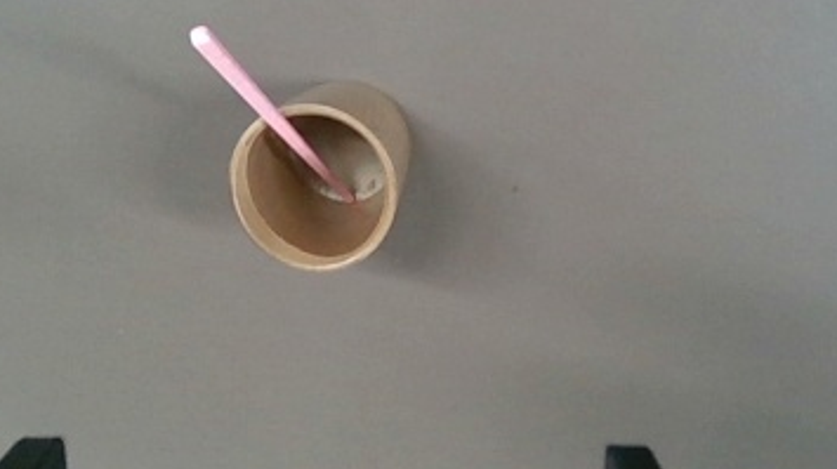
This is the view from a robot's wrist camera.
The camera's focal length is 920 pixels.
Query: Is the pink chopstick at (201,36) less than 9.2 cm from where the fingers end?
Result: No.
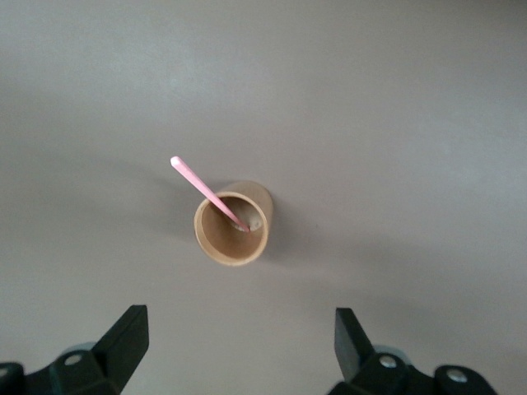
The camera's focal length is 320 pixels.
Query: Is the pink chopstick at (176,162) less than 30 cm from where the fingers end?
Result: Yes.
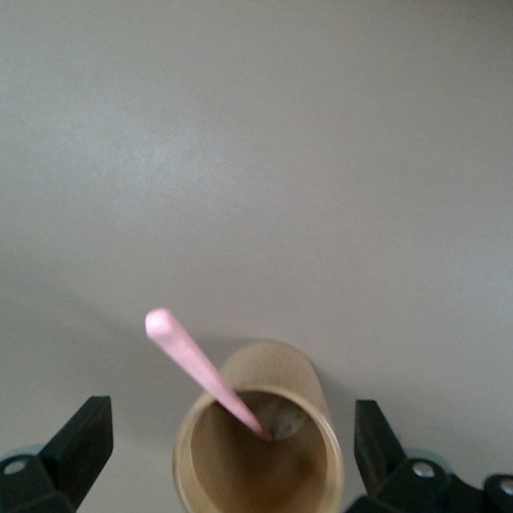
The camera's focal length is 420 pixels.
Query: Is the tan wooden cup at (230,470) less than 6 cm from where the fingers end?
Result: No.
